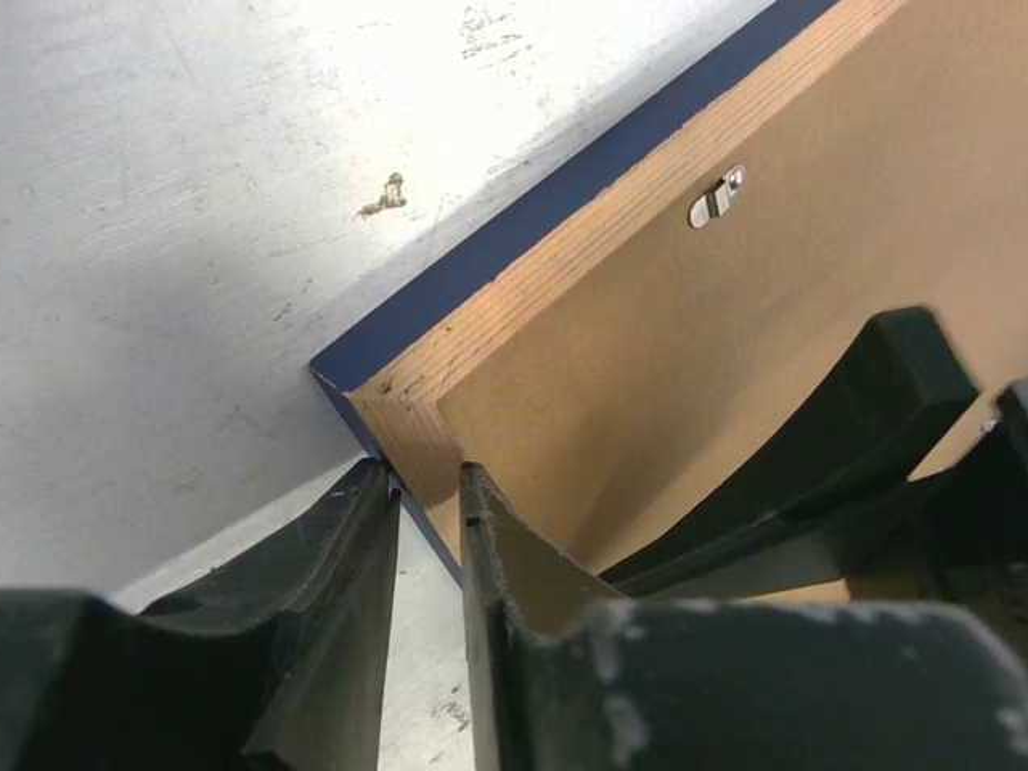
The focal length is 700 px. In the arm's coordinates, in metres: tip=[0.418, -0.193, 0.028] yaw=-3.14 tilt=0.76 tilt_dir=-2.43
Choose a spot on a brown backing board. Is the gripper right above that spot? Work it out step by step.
Brown backing board: pixel (921, 129)
Going straight down, the gripper lands at: (420, 470)
Error right in the picture: about 0.211 m
Error up in the picture: about 0.064 m
Picture right, in the arm's axes = (cos(yaw), sin(yaw)) = (cos(-3.14), sin(-3.14)) = (-1.000, -0.002)
Picture up, in the arm's axes = (-sin(yaw), cos(yaw)) = (0.002, -1.000)
Move = error right * picture right + error up * picture up = 0.211 * (-1.000, -0.002) + 0.064 * (0.002, -1.000) = (-0.211, -0.064) m
Target = tip + move = (0.418, -0.193) + (-0.211, -0.064) = (0.207, -0.257) m
Length of the move = sqrt((-0.211)^2 + (-0.064)^2) = 0.220 m
Lined up (within 0.02 m)? 0.220 >= 0.02, so no
